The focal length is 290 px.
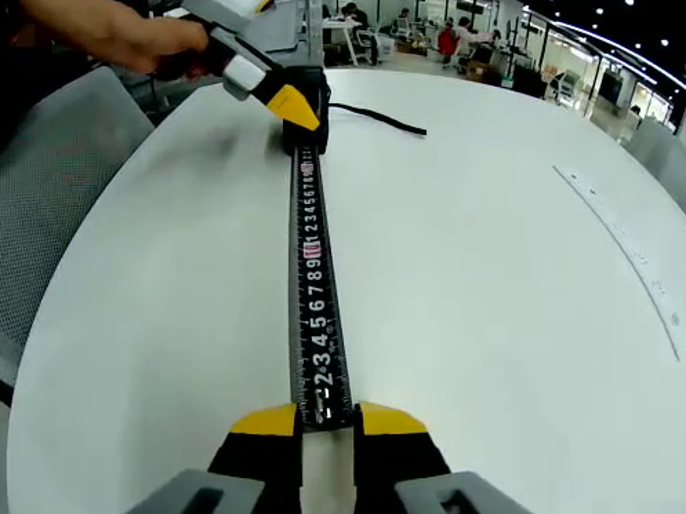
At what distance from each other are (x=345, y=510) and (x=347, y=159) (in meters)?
0.282

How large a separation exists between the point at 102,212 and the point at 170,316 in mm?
184

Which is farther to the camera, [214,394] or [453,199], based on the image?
[453,199]

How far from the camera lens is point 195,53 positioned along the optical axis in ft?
0.610

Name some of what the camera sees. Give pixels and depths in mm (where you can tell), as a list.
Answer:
- grey mesh chair [15, 225]
- case [307, 139]: 268 mm
- white power strip [624, 250]

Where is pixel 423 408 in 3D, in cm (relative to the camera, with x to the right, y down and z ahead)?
(4.1, 7.6, 12.8)

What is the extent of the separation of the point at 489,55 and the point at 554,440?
5.266 meters

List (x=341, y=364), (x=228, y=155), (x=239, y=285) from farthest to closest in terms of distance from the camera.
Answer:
(x=228, y=155) > (x=239, y=285) > (x=341, y=364)

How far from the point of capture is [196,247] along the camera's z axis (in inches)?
7.77

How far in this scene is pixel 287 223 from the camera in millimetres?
215

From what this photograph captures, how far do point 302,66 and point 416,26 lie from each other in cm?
602.5

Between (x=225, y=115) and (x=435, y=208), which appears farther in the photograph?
(x=225, y=115)

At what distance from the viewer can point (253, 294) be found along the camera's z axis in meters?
0.172

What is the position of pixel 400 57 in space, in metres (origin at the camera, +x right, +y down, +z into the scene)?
(1.085, -3.675, 4.368)

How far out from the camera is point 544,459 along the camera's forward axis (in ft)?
0.333

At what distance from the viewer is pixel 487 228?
220 millimetres

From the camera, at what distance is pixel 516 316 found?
164 millimetres

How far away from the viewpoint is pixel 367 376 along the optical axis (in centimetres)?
14.0
